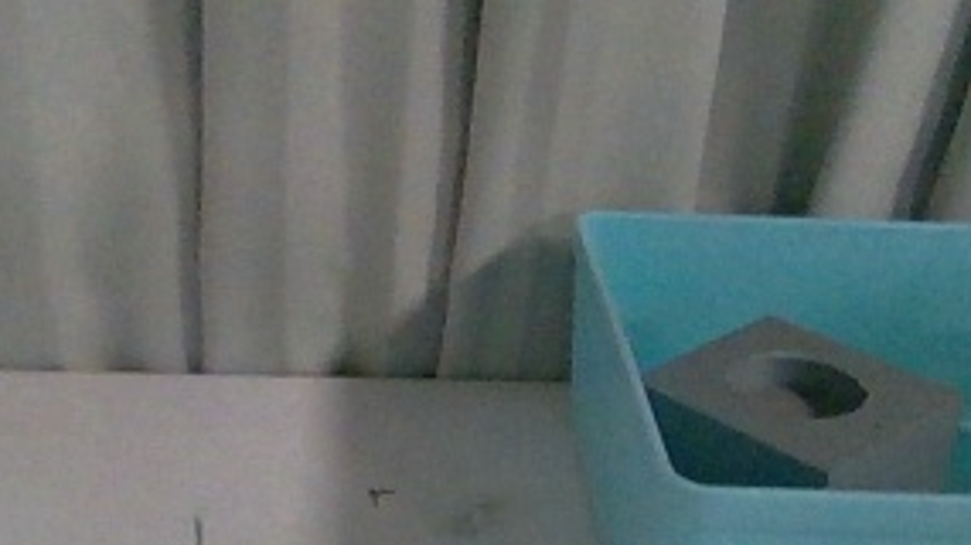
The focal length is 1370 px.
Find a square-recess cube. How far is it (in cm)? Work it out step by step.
Location: (781, 407)
Edges: (648, 397), (957, 409)
Size in pixels = sqrt((957 - 648)**2 + (409 - 397)**2) = 309 px
Actual size ~ 11.5 cm
Depth = focal length * actual size / size in pixels = 1370 * 11.5 / 309 = 51.0 cm
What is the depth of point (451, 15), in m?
0.584
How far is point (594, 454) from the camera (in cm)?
57.2
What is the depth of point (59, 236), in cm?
64.1
